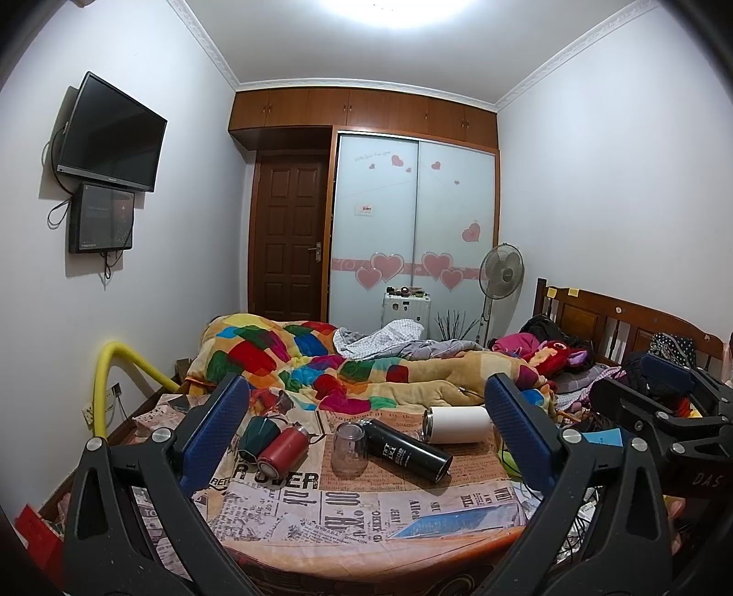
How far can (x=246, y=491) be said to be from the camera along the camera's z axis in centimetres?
38.1

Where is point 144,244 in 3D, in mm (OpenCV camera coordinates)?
(-1285, -296, 1233)

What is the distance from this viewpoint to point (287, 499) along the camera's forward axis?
381mm

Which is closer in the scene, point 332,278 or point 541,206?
point 541,206

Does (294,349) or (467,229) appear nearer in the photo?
(294,349)

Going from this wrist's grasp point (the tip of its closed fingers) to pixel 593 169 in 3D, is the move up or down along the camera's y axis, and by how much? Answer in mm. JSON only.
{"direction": "up", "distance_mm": 767}

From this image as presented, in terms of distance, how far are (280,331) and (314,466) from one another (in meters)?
0.791

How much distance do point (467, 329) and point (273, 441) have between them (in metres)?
2.312

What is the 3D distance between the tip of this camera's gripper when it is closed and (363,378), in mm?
930

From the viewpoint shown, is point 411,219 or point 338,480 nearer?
point 338,480

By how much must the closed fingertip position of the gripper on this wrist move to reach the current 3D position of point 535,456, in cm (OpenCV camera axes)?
(5.4, 1.7, -6.3)

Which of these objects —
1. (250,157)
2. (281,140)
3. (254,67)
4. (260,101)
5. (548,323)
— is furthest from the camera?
(250,157)

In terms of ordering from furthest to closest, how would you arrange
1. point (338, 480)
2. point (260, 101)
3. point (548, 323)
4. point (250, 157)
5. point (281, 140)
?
point (250, 157), point (281, 140), point (260, 101), point (548, 323), point (338, 480)

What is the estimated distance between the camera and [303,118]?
212.7 centimetres

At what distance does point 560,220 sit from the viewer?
4.975 ft

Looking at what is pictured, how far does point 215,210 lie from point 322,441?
2.322 m

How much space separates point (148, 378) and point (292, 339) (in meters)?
1.029

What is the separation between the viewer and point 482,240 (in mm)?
2425

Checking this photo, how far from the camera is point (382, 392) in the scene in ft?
3.055

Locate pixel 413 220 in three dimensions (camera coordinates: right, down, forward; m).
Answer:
(0.408, -0.652, 2.381)

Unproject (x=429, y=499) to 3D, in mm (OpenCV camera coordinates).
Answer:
(110, 361, 396)

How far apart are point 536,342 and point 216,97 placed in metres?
2.977

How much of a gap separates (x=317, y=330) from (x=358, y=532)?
106.7 centimetres

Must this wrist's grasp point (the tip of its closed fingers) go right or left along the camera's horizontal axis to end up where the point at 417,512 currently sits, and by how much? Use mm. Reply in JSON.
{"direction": "right", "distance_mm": 84}

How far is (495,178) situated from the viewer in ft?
7.649

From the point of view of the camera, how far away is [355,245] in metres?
2.401

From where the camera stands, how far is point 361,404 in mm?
867
